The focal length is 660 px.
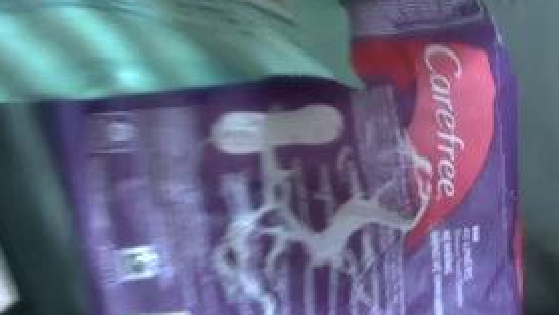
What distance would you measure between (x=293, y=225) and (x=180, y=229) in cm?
2.8

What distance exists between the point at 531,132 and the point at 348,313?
102 mm

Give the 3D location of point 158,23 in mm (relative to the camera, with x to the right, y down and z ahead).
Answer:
(-25, -29, 149)

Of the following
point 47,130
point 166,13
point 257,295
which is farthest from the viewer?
point 47,130

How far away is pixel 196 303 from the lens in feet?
0.567

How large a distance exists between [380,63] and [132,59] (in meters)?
0.059

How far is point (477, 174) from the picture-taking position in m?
0.164

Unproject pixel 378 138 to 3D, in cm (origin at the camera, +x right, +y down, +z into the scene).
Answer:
(2.5, -0.5, 16.3)

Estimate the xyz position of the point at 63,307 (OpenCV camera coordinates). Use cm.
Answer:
(-6.9, 4.9, 23.2)

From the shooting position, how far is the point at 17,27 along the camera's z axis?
14.9 cm

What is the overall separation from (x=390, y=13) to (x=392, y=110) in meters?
0.029

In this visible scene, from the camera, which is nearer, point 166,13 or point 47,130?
point 166,13

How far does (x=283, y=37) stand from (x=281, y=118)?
0.073ft

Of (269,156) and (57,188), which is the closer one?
(269,156)

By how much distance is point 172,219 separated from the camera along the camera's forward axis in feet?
0.556

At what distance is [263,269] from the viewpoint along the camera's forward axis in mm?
169

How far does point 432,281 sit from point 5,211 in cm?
13.5

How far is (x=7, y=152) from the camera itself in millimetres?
224

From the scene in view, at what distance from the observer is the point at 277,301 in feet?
0.559

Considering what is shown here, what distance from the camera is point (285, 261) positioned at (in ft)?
0.551

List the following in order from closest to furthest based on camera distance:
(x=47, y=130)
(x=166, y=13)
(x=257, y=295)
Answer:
(x=166, y=13) < (x=257, y=295) < (x=47, y=130)

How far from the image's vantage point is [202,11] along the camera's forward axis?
0.149 meters
